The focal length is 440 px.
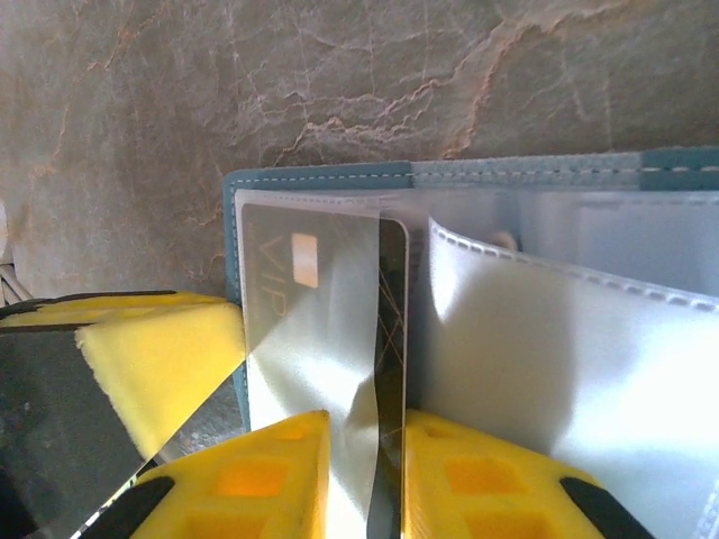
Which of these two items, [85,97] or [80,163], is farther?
[80,163]

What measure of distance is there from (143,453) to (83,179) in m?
0.199

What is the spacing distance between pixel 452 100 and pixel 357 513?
90 mm

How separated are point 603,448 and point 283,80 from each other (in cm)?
10.8

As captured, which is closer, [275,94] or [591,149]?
[591,149]

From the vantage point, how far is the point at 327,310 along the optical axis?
0.307 feet

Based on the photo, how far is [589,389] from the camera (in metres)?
0.065

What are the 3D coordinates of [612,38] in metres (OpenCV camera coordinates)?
(0.037, -0.034, 0.065)

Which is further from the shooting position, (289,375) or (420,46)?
(289,375)

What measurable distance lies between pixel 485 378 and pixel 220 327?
0.074m

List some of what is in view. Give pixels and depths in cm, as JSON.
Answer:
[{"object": "silver VIP credit card", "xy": [326, 337], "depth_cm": 9.5}]

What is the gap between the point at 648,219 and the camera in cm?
6.1

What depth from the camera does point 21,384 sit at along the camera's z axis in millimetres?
100

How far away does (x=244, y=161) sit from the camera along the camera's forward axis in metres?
0.134

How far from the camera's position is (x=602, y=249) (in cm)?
6.4

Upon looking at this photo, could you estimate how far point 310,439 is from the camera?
3.00 inches

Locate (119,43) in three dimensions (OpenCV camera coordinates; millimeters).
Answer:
(-103, -93, 182)

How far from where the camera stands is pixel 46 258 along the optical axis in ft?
1.114
